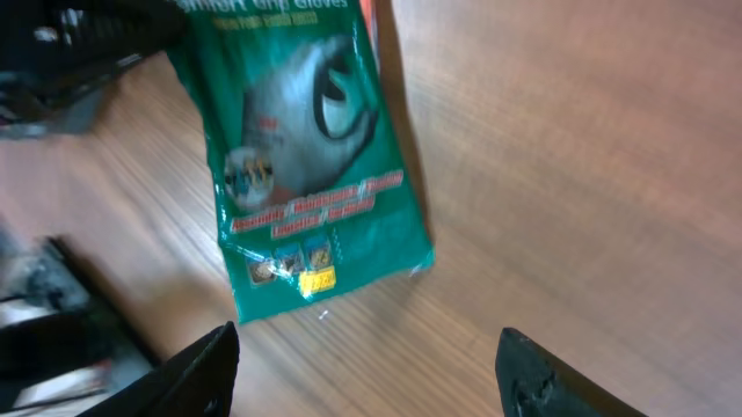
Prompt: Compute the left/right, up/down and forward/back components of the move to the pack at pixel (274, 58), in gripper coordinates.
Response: left by 2.3 inches; up by 2.3 inches; forward by 6.9 inches

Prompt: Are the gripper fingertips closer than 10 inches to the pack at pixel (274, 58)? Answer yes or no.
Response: yes

